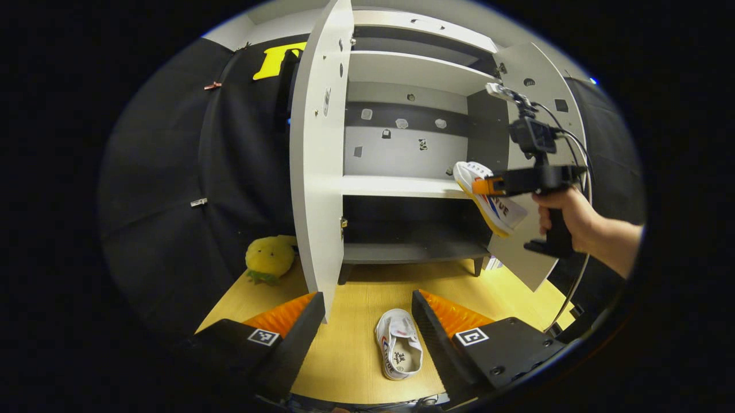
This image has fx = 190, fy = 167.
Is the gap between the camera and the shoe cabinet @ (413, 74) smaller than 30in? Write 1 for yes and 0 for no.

1

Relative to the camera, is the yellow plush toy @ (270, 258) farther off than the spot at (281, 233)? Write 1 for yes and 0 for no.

0

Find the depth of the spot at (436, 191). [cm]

Around 39.7cm

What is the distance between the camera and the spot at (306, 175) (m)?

Around 0.170m

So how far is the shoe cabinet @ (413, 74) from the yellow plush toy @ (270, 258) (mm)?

Around 825mm

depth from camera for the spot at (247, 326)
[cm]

Around 7.2cm

